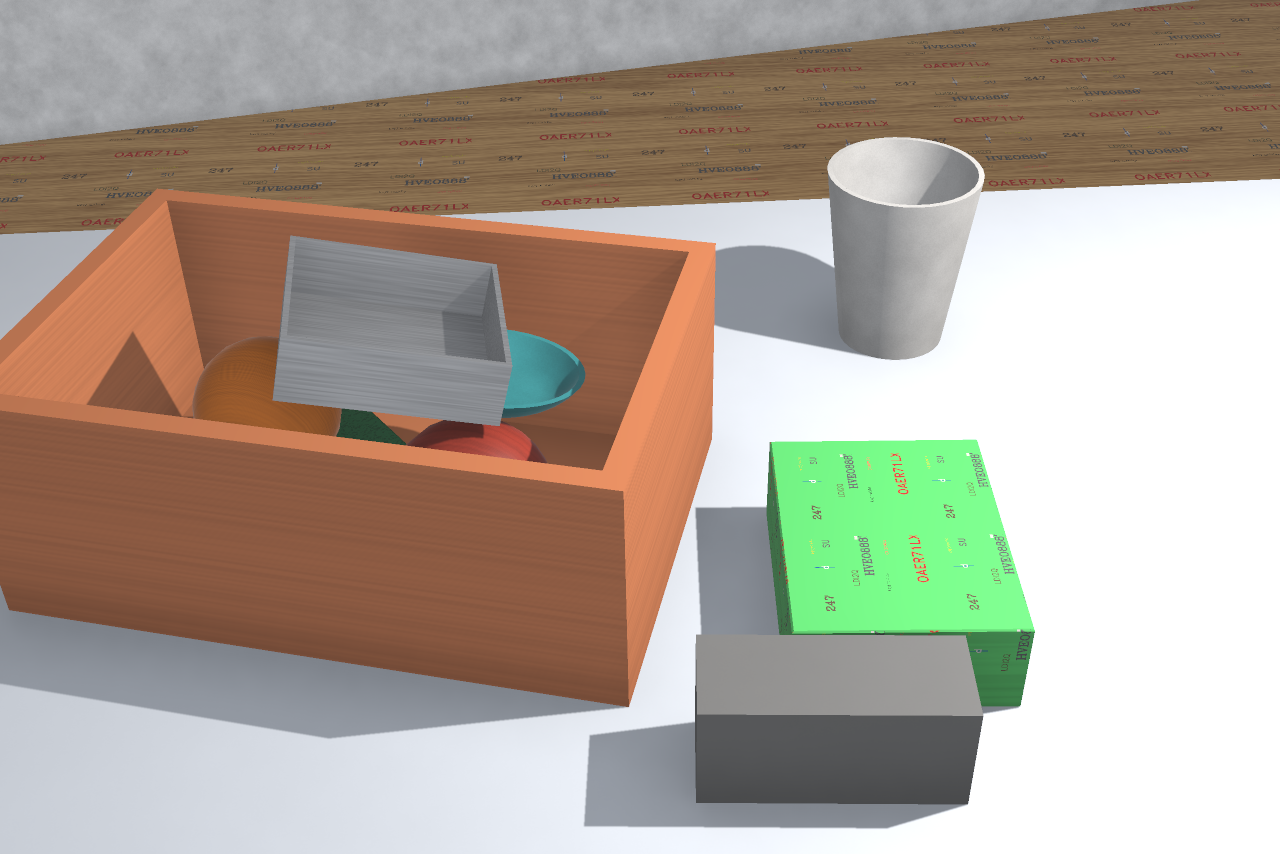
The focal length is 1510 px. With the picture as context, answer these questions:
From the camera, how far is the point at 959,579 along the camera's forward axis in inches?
25.65

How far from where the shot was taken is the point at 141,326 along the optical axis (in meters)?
0.778

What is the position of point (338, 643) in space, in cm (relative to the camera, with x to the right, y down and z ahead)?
(-13.5, 9.7, 67.4)

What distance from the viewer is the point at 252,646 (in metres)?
0.688

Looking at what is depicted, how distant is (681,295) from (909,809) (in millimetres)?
252

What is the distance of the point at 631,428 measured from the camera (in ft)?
2.031

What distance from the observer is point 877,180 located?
87.8 centimetres

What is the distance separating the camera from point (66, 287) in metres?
0.717

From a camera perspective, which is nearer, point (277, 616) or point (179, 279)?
point (277, 616)

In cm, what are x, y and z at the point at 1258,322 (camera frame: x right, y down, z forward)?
(36.9, -6.2, 90.0)

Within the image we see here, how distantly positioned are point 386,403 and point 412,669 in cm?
11.9

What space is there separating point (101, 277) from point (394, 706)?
0.855 feet

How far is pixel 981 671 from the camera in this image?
25.20 inches

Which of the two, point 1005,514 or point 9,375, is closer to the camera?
point 9,375

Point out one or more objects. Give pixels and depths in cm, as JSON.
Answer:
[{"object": "block", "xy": [835, 719], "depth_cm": 58.3}, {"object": "tray", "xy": [394, 318], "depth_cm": 73.3}]

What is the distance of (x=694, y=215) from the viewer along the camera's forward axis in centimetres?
101.8

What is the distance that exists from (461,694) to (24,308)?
44.7 cm
